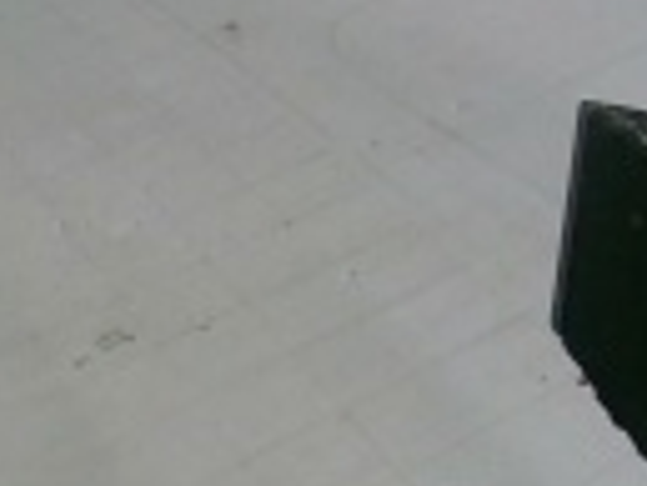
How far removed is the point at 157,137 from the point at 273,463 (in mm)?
125

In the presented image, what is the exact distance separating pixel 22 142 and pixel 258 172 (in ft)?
0.25

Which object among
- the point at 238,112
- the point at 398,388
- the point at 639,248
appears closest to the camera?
the point at 639,248

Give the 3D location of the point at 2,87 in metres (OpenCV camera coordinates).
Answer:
(-0.106, -0.051, 0.347)

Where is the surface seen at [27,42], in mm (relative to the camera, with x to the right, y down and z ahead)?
(-104, -71, 370)

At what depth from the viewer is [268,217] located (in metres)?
0.28

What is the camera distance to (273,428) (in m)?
0.23

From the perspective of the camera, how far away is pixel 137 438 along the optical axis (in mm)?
230

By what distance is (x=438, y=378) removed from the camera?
24.0 cm

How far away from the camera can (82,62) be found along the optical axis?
35.5 cm

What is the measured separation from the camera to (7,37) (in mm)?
374

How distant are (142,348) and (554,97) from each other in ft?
0.46

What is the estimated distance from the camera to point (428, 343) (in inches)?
9.74

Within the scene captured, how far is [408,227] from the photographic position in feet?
0.91

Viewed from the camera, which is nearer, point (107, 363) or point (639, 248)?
point (639, 248)

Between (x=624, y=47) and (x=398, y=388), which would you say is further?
(x=624, y=47)

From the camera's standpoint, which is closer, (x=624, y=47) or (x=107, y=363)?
(x=107, y=363)

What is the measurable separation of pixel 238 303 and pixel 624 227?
0.552ft

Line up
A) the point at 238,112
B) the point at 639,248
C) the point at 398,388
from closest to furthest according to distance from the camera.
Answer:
1. the point at 639,248
2. the point at 398,388
3. the point at 238,112

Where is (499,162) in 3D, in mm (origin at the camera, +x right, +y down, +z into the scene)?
(44, -21, 296)

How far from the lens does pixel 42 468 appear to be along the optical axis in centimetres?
22.4

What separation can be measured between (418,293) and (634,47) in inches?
4.86

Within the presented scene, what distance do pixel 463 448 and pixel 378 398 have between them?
21mm
